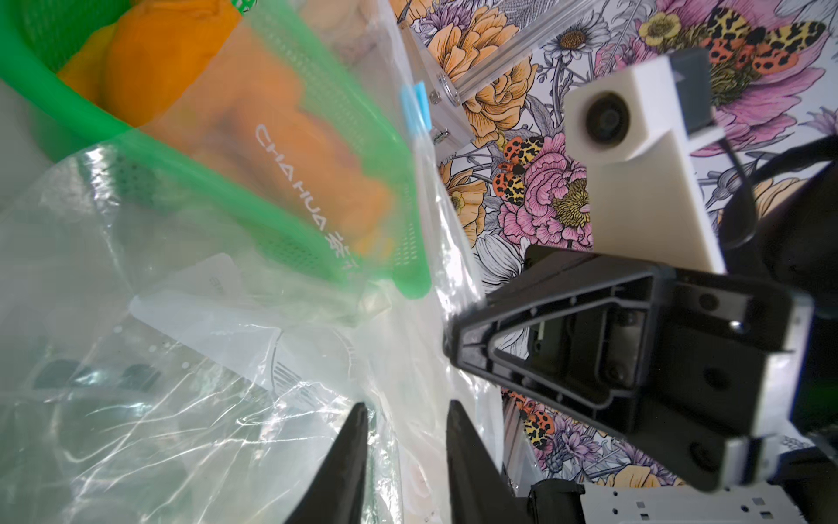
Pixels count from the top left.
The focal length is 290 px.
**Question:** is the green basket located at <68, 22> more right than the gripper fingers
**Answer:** no

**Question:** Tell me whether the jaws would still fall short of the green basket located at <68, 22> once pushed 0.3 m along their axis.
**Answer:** no

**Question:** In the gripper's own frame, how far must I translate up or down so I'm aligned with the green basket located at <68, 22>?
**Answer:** up: 0.127 m

